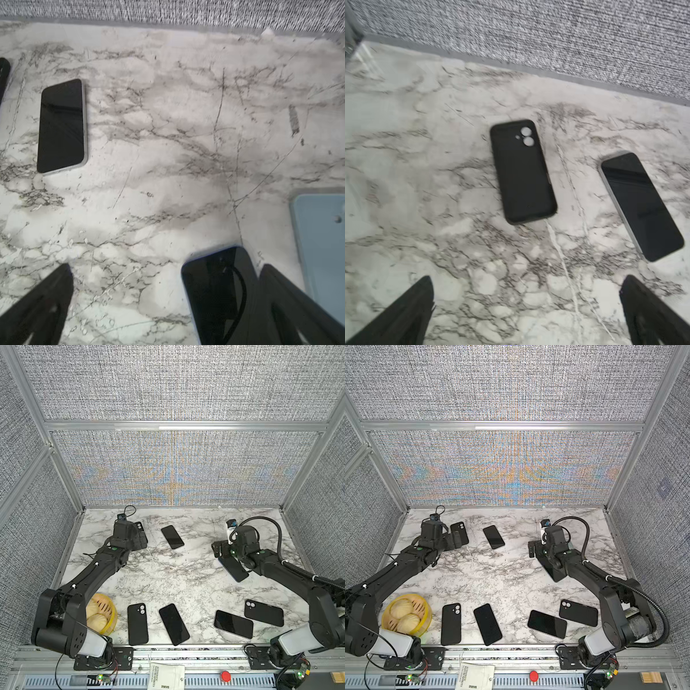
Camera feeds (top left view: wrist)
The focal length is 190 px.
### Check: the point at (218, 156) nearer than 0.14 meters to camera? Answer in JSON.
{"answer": false}

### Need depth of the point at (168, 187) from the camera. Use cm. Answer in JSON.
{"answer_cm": 24.0}

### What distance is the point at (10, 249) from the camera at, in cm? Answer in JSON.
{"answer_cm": 23.2}

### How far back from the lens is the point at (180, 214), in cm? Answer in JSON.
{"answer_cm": 22.7}

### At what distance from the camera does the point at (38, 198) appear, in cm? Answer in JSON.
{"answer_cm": 25.2}

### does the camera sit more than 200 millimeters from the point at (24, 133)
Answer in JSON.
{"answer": true}

